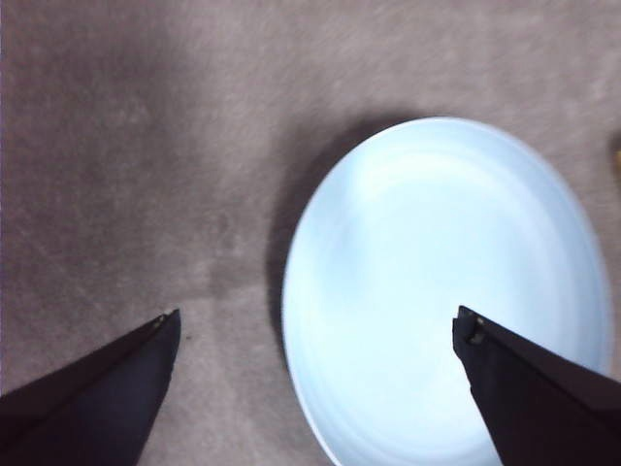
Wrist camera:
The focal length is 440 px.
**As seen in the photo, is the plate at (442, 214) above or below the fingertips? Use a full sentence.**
The plate at (442, 214) appears above the fingertips in the photo.

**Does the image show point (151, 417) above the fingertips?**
No.

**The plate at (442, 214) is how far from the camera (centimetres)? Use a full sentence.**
The camera's distance to the plate comes out to 26.3 centimeters.

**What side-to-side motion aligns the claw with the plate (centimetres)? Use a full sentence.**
Lining my fingers up with the plate takes a sideways move of 7.4 centimeters to the right.

